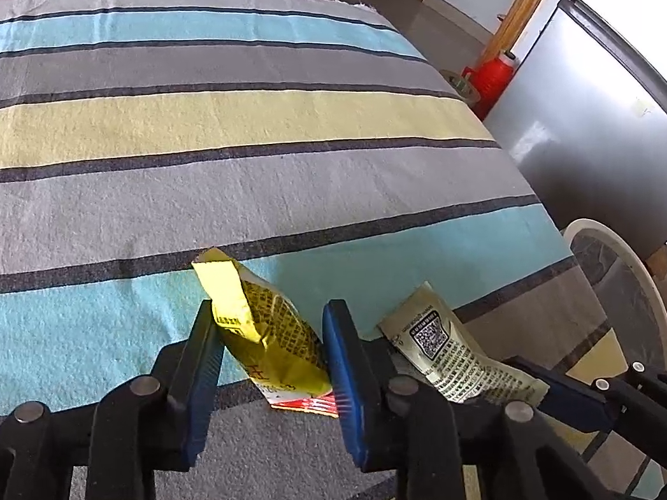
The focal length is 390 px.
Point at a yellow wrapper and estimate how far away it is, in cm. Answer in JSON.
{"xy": [268, 325], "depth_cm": 10.1}
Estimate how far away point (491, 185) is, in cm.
22.1
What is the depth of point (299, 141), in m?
0.198
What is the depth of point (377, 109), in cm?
23.5
